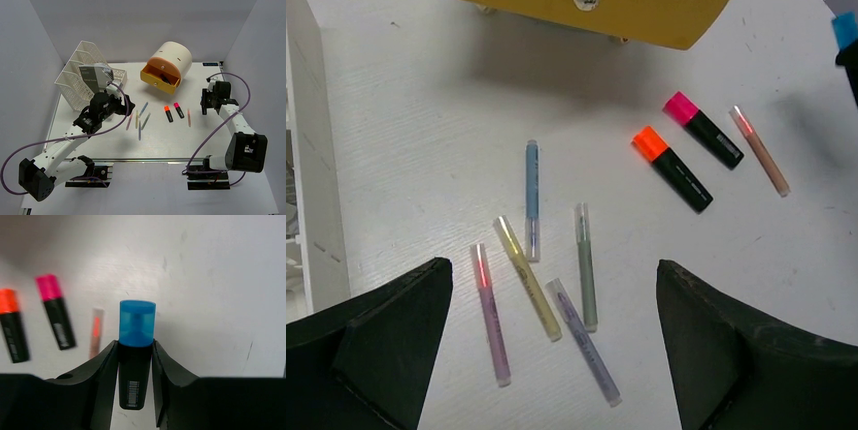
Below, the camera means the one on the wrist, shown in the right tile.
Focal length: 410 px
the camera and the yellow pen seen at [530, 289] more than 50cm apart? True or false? false
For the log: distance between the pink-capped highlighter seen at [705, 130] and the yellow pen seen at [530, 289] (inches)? 10.3in
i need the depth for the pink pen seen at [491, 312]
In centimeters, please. 33.9cm
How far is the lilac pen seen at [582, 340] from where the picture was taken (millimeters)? 350mm
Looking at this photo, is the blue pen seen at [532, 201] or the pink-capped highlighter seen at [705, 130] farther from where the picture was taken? the pink-capped highlighter
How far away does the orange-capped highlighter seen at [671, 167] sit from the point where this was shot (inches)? 16.6in
